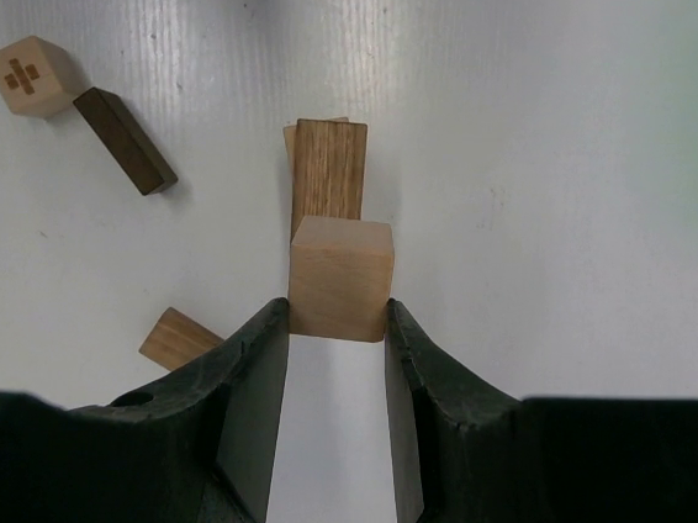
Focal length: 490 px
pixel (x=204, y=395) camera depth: 3.0 inches
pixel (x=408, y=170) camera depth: 11.7 inches
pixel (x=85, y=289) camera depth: 11.7 inches
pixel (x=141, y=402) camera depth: 2.8 inches
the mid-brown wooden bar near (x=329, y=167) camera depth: 8.0 inches
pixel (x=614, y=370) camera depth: 13.2 inches
